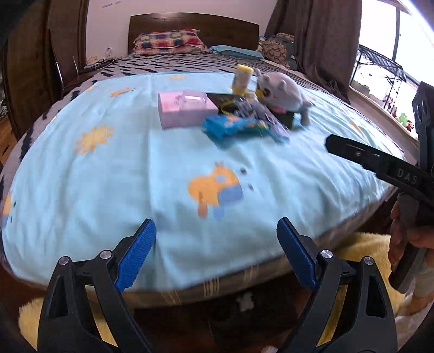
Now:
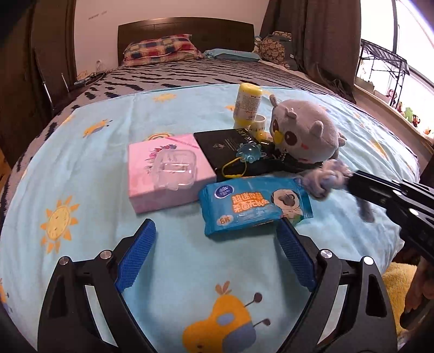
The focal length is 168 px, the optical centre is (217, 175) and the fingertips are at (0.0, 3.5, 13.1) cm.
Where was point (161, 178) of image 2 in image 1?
[184, 105]
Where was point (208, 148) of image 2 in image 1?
[213, 99]
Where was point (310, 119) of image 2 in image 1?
[278, 79]
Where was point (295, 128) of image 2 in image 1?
[268, 85]
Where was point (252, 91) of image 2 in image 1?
[245, 69]
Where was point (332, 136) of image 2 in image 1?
[295, 92]
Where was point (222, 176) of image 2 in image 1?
[221, 111]
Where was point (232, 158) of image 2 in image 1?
[229, 104]
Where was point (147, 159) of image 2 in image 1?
[174, 99]
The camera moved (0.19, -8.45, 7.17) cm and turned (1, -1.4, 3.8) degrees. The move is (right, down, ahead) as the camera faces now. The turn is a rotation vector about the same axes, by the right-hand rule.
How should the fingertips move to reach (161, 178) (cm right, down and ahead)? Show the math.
In image 1: (184, 105)
Lens distortion: too large to triangulate
Estimated depth: about 13.0 cm
Right of the camera: about -4.5 cm
Down from the camera: about 0.3 cm
From the fingertips = (right, down, depth) - fingertips = (-4.5, 0.3, 13.0) - (0.0, 3.5, 13.1) = (-4.5, -3.2, -0.1) cm
Between the fingers? no
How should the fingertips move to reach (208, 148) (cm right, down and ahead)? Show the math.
In image 1: (213, 99)
Lens distortion: too large to triangulate
Estimated depth: about 17.0 cm
Right of the camera = (x - centre x) * depth / focal length = (208 - 217) * 17.0 / 168 = -0.9 cm
Down from the camera = (y - centre y) * depth / focal length = (148 - 175) * 17.0 / 168 = -2.7 cm
From the fingertips = (right, down, depth) - fingertips = (-0.9, -2.7, 17.0) - (0.0, 3.5, 13.1) = (-0.9, -6.2, 3.9) cm
Between the fingers? no
